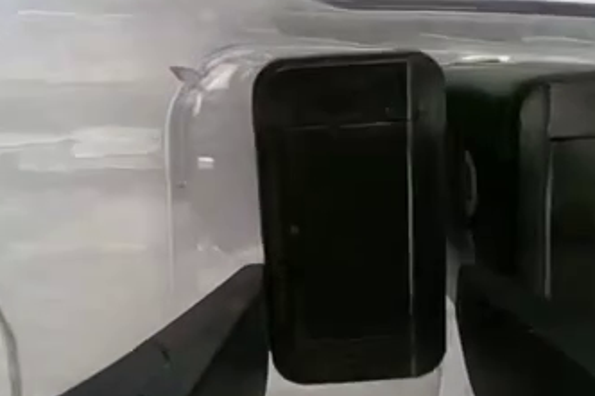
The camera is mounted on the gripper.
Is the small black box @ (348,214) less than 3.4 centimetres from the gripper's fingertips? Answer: yep
